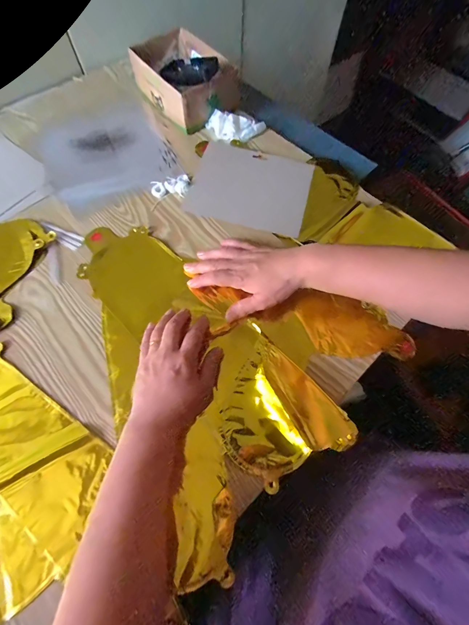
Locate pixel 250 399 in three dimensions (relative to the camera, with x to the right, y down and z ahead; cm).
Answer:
(1.9, 10.6, 34.4)

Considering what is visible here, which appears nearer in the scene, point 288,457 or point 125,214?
point 288,457

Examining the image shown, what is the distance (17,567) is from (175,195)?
1.646 ft

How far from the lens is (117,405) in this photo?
0.337m

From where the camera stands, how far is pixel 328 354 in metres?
0.370

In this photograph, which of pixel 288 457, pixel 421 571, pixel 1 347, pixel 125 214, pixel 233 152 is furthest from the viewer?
pixel 233 152

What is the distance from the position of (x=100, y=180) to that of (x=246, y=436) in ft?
1.548

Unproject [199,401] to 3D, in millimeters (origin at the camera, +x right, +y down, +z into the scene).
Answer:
(-37, 95, 300)

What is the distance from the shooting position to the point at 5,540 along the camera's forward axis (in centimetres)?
28.3

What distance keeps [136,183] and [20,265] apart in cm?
22.4

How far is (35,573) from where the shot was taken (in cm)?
27.4

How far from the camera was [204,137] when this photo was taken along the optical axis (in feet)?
1.793

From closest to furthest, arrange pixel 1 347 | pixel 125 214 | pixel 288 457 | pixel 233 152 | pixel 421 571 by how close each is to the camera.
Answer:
pixel 421 571
pixel 288 457
pixel 1 347
pixel 125 214
pixel 233 152

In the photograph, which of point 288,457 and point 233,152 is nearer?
point 288,457

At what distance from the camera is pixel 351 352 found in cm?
37.2

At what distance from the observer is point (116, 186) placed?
48.3cm

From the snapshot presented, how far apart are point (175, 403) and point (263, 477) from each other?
127 millimetres

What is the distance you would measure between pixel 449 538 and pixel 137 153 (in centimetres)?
62.0

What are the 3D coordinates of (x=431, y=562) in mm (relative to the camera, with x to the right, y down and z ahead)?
(126, 160, 181)

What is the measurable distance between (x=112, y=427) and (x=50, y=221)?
13.30 inches

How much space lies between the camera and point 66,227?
17.49 inches

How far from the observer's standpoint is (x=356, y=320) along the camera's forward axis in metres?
0.388
